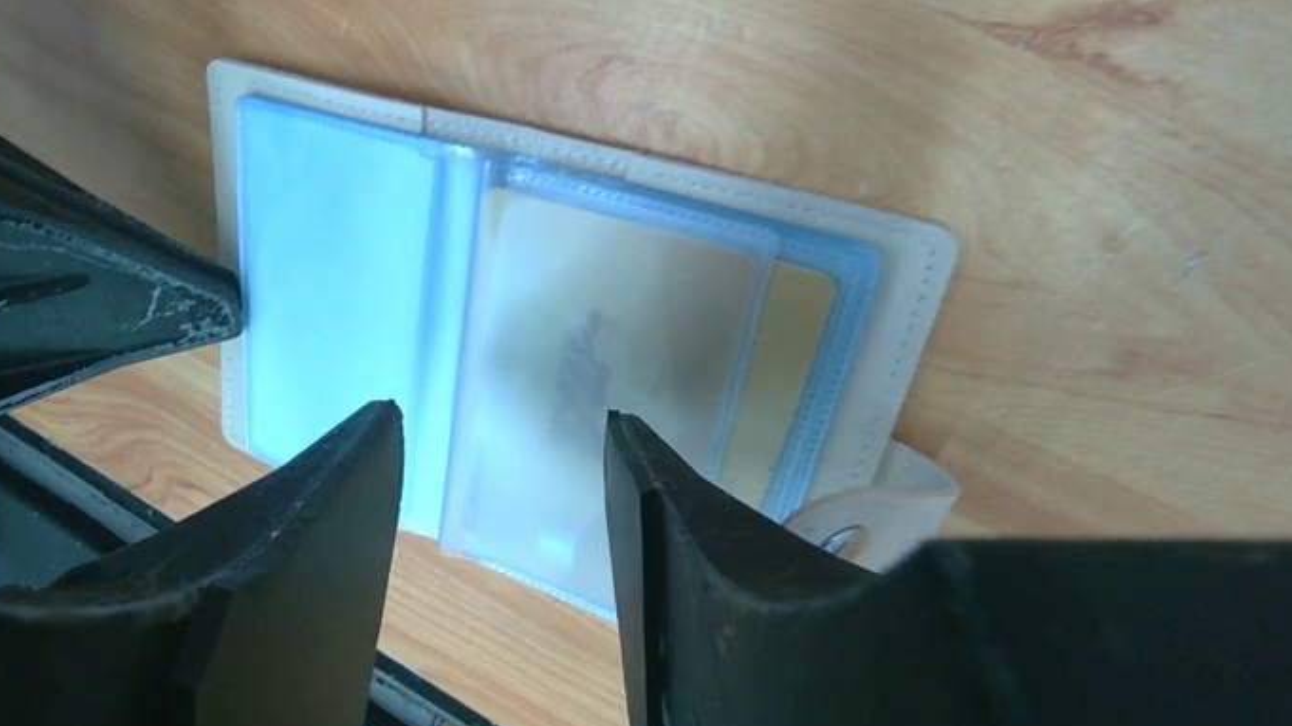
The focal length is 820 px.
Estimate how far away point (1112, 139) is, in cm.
12.2
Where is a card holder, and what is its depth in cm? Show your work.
Location: (503, 273)
Edge pixels: (246, 296), (885, 444)
Size in pixels = sqrt((885 - 246)**2 + (444 - 296)**2) = 656 px
True size ~ 14.6 cm
Depth = focal length * true size / size in pixels = 820 * 14.6 / 656 = 18.2 cm
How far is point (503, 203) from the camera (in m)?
0.162
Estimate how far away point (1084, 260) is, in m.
0.129
